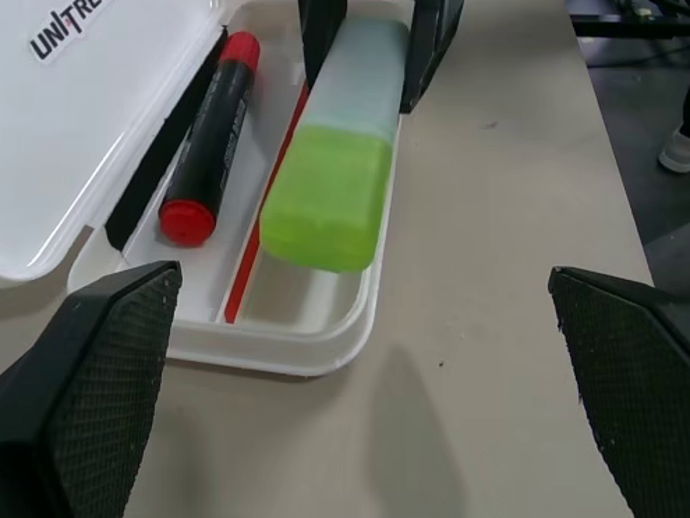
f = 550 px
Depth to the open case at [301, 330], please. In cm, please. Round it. ~16 cm.
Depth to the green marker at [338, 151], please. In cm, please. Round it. ~14 cm.
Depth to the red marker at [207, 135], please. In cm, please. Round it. ~20 cm.
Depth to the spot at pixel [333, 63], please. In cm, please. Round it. ~17 cm.
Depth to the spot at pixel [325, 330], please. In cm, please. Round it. ~15 cm.
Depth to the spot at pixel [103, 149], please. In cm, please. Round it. ~18 cm.
